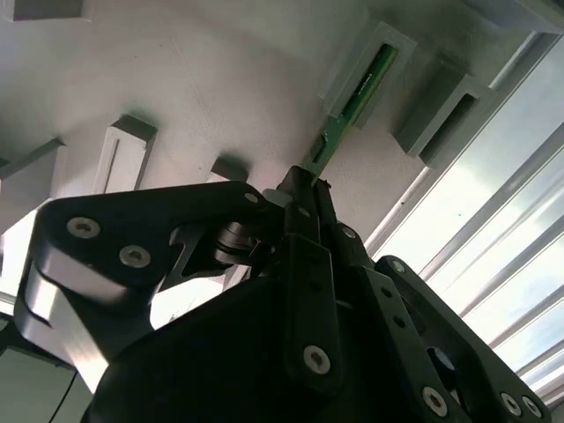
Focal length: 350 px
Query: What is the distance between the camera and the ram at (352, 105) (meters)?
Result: That's 0.135m.
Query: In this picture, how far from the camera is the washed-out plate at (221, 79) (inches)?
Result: Close to 5.8in.
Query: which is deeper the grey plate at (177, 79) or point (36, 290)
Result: The grey plate at (177, 79), it's more distant.
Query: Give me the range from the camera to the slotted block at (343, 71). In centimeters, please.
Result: Roughly 13.8cm from the viewpoint.
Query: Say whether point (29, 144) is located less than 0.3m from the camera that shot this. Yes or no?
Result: yes
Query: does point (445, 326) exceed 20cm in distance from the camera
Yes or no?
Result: no
